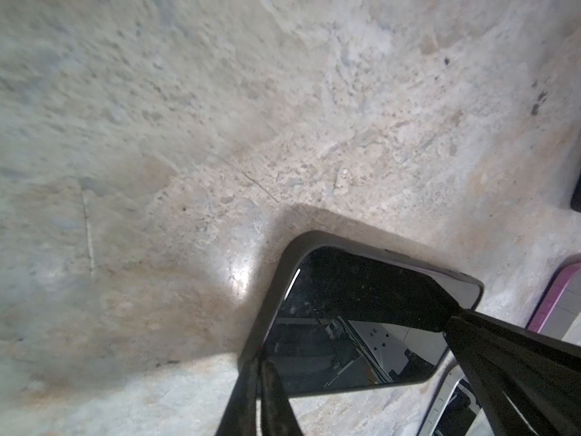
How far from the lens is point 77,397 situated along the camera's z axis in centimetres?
7.2

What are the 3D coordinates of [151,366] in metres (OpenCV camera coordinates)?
(-0.052, 0.052, 0.082)

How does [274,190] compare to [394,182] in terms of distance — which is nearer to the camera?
[274,190]

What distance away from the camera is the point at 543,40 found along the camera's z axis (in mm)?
132

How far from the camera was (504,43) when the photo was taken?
120 mm

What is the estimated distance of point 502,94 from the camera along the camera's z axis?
130mm

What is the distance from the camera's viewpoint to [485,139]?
13.5cm

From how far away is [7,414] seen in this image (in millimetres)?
63

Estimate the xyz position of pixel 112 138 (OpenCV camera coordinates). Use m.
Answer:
(-0.047, -0.019, 0.059)

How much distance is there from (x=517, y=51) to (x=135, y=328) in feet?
0.622

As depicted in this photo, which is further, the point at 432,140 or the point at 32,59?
the point at 432,140

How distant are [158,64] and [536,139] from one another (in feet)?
0.635

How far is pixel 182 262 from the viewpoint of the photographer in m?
0.078

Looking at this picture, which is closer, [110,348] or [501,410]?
[110,348]

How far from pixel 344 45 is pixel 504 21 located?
0.078 metres

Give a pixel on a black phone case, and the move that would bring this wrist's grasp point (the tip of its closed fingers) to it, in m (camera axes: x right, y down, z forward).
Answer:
[267, 302], offset (0.003, -0.024, 0.007)

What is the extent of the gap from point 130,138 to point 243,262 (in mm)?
52

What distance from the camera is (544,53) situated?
0.444 feet
